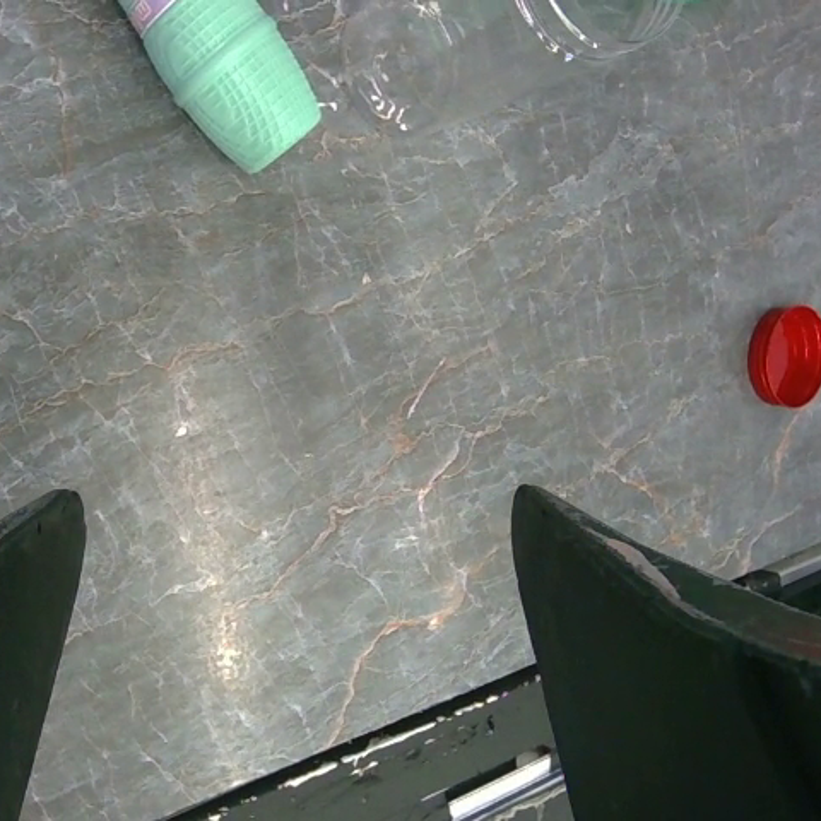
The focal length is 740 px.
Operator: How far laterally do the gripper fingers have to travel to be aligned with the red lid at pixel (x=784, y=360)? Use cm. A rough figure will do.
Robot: right: 30
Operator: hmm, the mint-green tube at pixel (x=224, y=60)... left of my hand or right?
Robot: left
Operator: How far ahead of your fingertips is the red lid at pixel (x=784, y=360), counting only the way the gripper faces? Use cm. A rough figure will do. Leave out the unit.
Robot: 24
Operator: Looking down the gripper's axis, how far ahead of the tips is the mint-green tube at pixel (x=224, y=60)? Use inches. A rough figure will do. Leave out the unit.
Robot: 7
